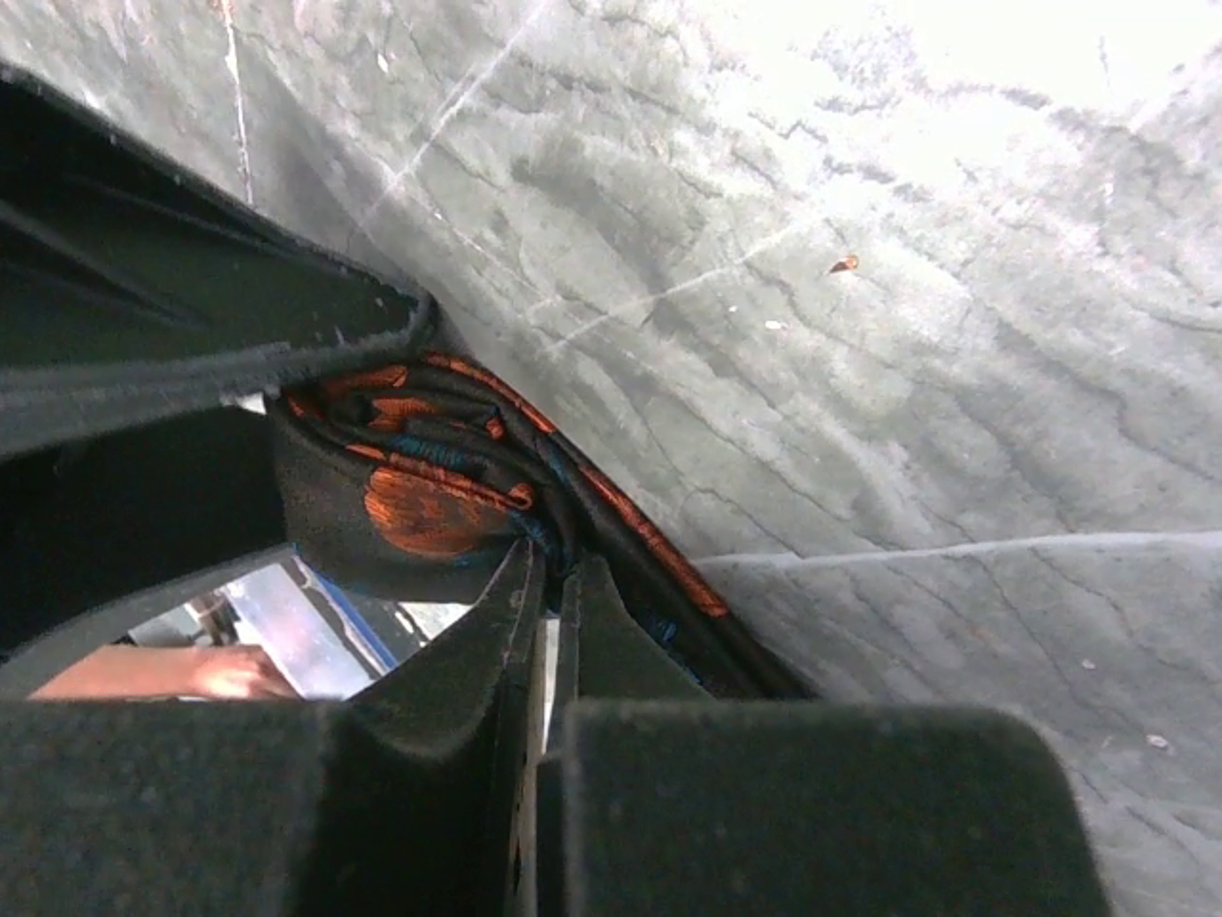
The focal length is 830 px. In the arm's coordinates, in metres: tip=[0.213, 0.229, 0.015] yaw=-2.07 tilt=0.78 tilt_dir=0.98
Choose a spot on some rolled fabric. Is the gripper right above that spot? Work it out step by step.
Rolled fabric: at (419, 501)
Spot straight below the gripper: (594, 533)
Error right in the image ≈ -0.016 m
Error up in the image ≈ 0.015 m
Image right, in the arm's axes = (cos(yaw), sin(yaw)) = (cos(-2.07), sin(-2.07)) = (-0.479, -0.878)
Image up, in the arm's axes = (-sin(yaw), cos(yaw)) = (0.878, -0.479)
Move = error right × image right + error up × image up = -0.016 × (-0.479, -0.878) + 0.015 × (0.878, -0.479) = (0.021, 0.007) m
New position = tip + move = (0.213, 0.229) + (0.021, 0.007) = (0.234, 0.236) m
Distance to move = √(0.021² + 0.007²) = 0.022 m
Lined up (within 0.02 m)? 0.022 ≥ 0.02, so no
